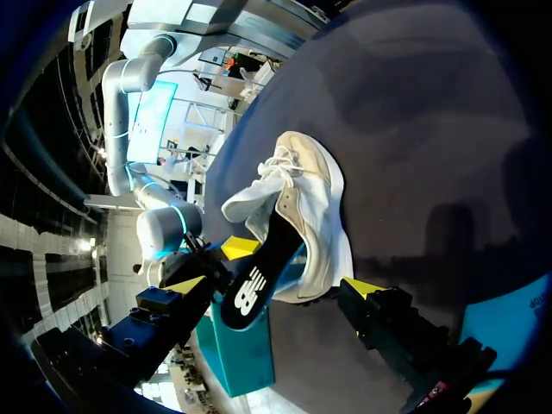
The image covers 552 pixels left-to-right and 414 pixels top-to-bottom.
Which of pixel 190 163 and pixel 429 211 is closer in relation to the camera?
pixel 429 211

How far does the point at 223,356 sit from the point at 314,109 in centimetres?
57.5

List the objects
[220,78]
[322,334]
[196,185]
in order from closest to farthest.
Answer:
[322,334] < [220,78] < [196,185]

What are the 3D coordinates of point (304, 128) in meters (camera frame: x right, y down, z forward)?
(0.064, -0.173, 0.348)

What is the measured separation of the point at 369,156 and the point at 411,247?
0.137 metres

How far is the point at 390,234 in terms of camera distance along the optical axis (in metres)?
0.197

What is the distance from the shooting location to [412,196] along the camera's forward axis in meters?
0.173

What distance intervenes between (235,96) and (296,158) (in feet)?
10.318

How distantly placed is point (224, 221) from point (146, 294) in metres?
0.658

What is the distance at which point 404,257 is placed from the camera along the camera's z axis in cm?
17.7

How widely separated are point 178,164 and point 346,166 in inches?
158.90

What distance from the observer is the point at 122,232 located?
195.82 inches

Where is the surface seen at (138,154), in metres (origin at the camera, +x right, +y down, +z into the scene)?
(-1.512, -0.629, 1.547)

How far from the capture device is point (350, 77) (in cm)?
24.5

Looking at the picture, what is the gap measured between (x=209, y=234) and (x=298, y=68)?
84.2cm

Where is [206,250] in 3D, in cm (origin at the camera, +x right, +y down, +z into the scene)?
(-9.4, 5.5, 23.9)

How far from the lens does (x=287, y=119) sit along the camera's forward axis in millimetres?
400

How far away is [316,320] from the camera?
11.02 inches

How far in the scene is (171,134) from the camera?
3.294 metres

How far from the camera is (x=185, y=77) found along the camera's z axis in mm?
2374

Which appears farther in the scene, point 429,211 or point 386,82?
point 386,82

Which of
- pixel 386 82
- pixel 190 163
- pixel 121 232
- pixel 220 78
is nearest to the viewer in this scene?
pixel 386 82

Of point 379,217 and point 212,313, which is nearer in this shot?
point 379,217
